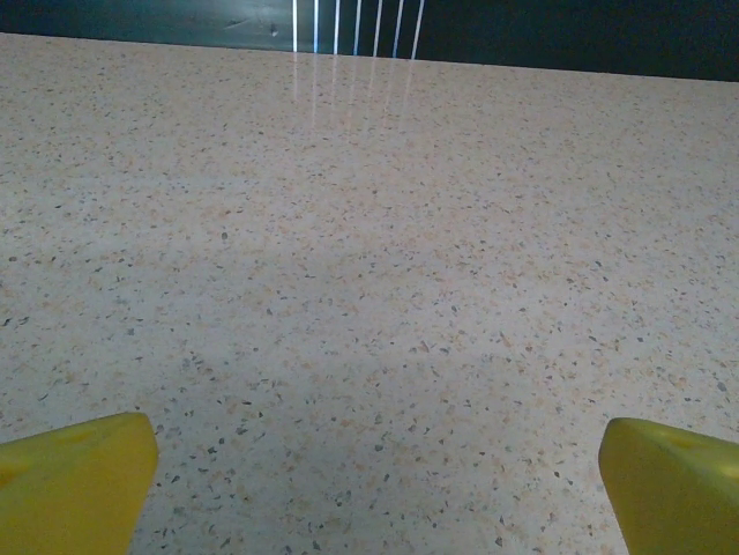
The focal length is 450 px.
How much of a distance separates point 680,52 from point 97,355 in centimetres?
56.9

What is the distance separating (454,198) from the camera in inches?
11.25

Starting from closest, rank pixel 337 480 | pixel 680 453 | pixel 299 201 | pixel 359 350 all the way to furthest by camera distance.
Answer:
pixel 680 453, pixel 337 480, pixel 359 350, pixel 299 201

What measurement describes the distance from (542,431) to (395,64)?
35.0 centimetres

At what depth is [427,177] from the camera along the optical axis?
11.74 inches

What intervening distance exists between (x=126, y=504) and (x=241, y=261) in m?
0.157

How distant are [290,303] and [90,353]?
0.087 m

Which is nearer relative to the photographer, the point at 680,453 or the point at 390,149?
the point at 680,453

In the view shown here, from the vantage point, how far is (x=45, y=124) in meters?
0.293

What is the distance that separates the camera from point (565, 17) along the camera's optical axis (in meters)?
0.415

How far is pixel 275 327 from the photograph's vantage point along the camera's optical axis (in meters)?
0.206

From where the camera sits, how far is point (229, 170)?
0.919ft

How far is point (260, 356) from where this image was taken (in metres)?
0.195

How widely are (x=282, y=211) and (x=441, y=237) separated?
0.093 m

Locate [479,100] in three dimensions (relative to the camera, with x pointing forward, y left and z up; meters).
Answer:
(0.384, -0.095, 0.152)

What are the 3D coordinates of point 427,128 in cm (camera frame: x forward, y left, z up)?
(34.0, -4.4, 11.2)

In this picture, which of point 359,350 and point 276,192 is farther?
point 276,192

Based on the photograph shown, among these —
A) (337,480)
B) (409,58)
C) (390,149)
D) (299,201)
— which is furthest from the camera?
(409,58)

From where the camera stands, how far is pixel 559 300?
0.237m

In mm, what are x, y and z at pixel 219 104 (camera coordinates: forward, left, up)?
(332, 111, 128)

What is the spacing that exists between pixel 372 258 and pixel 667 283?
0.557 ft

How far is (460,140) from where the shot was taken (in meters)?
0.335

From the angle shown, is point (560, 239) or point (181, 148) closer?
point (560, 239)
